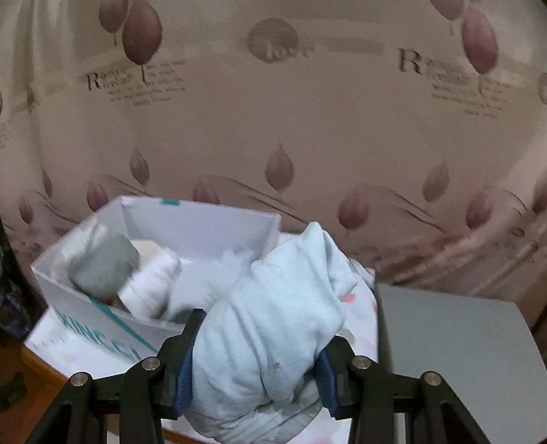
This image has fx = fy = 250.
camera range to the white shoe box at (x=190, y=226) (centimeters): 40.8
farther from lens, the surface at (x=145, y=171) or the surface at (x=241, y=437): surface at (x=145, y=171)
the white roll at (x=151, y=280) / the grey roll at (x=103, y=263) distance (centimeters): 6.2
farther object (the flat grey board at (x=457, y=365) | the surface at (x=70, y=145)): surface at (x=70, y=145)
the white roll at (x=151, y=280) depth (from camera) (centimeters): 25.2
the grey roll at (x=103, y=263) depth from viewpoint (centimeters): 23.4
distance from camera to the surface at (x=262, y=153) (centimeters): 44.0
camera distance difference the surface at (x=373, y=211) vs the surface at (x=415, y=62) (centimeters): 16.0
